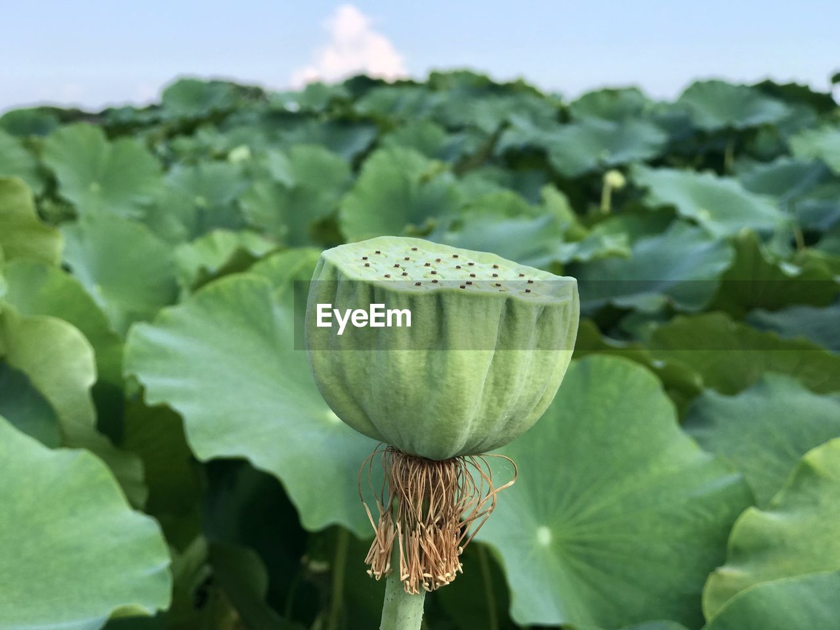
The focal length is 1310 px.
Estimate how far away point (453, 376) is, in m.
0.482
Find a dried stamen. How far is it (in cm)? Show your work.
Location: (428, 513)
Endpoints: (377, 579), (462, 456)
Size in pixels = sqrt((462 - 377)^2 + (579 - 456)^2) = 150 px
True size: about 6.0 cm
Distance from the camera = focal length * true size / size in pixels = 1310 * 6.0 / 150 = 52.4 cm
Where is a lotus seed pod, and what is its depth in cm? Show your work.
Location: (444, 345)
Endpoints: (306, 327), (567, 360)
Size in pixels = sqrt((567 - 306)^2 + (360 - 327)^2) = 263 px
True size: about 9.9 cm
Distance from the camera = focal length * true size / size in pixels = 1310 * 9.9 / 263 = 49.3 cm
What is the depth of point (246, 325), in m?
1.044
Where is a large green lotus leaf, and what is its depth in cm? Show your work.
Location: (251, 392)
Endpoints: (176, 306), (367, 531)
Size in pixels = sqrt((367 - 176)^2 + (531 - 306)^2) = 295 px
True size: about 21.9 cm
Distance from the camera = focal length * true size / size in pixels = 1310 * 21.9 / 295 = 97.3 cm
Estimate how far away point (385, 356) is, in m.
0.481
